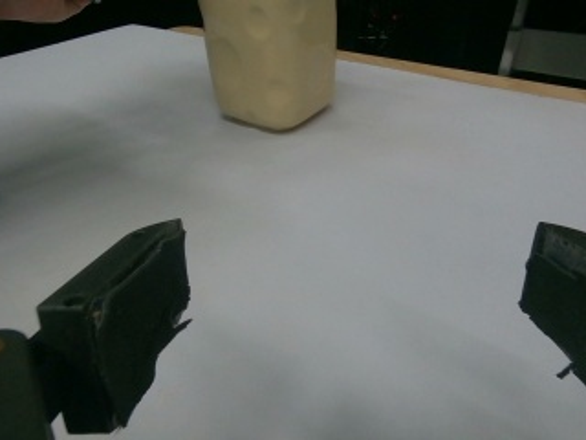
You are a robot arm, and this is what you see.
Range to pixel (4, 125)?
around 357 mm

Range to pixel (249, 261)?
around 208 mm

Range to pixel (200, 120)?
around 347 mm

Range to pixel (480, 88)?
around 375 mm

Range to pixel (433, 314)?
around 173 mm

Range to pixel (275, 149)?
around 300 mm

